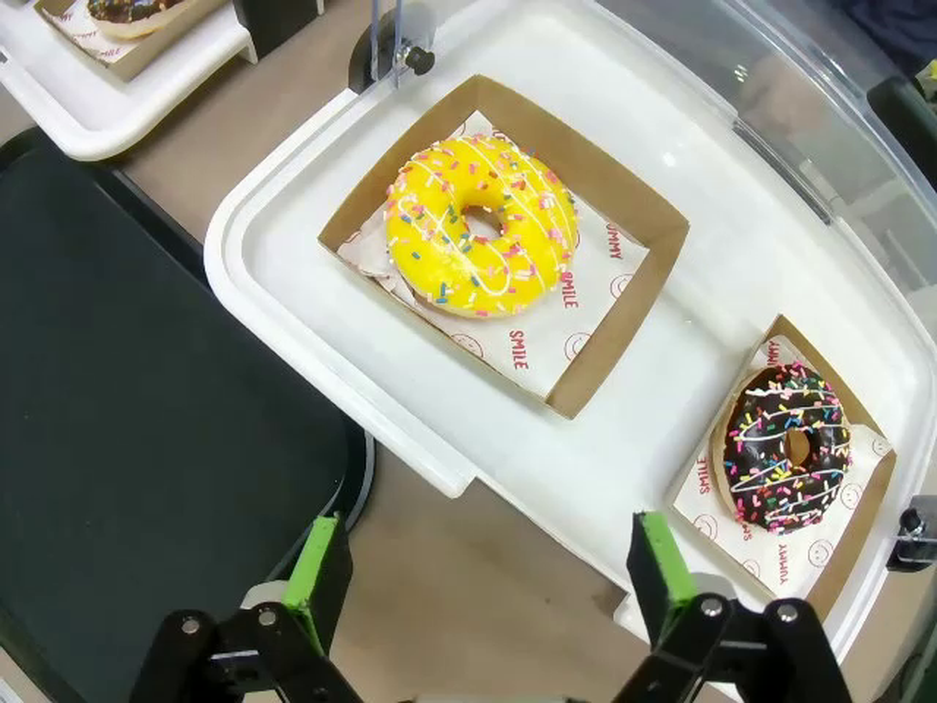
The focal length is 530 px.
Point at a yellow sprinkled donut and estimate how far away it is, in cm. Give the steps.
Position in the image: (473, 277)
Edges: (400, 173), (556, 282)
Apparent size = √((556 - 400)² + (282 - 173)²) = 190 px
True size ≈ 8.8 cm
Distance from the camera = focal length · true size / apparent size = 530 · 8.8 / 190 = 24.5 cm
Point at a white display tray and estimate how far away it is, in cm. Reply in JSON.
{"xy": [759, 257], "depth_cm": 29.7}
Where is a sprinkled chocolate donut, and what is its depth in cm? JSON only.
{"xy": [782, 445], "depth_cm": 23.7}
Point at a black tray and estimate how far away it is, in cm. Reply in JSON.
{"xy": [170, 457], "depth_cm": 23.3}
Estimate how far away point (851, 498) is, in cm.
27.0
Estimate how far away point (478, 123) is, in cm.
27.4
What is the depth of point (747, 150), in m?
0.298
